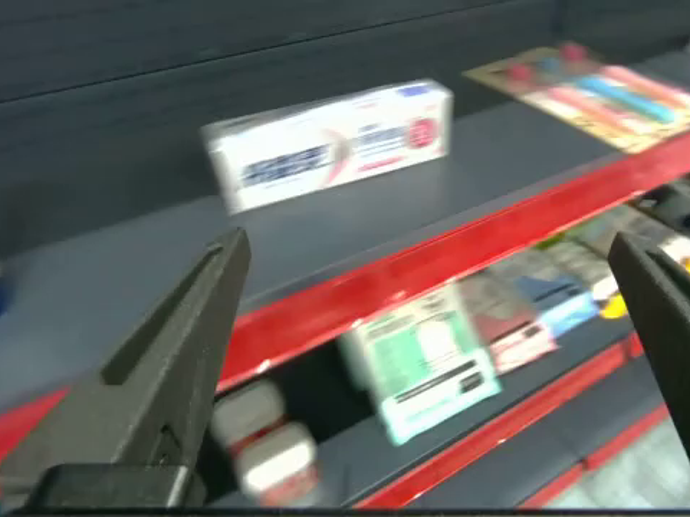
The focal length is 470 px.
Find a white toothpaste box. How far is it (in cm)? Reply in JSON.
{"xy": [291, 151], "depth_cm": 37.0}
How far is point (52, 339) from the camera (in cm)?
29.5
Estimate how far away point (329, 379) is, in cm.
72.7
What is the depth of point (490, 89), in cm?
54.2
